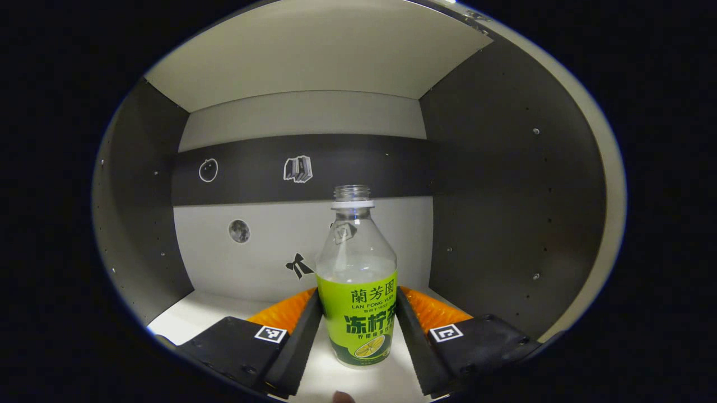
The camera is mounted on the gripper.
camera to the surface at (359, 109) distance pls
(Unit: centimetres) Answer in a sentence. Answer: The range from the camera to the surface at (359, 109) is 28.2 cm.
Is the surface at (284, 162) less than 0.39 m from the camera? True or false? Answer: true
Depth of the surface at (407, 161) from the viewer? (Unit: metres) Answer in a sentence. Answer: Measured from the camera, the surface at (407, 161) is 0.297 m away.
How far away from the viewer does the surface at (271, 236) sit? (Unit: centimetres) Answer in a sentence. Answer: The distance from the camera to the surface at (271, 236) is 25.3 cm.
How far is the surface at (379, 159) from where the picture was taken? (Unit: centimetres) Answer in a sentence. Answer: In this image, the depth of the surface at (379, 159) is roughly 28.6 cm.
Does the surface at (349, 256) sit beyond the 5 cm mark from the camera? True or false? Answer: true
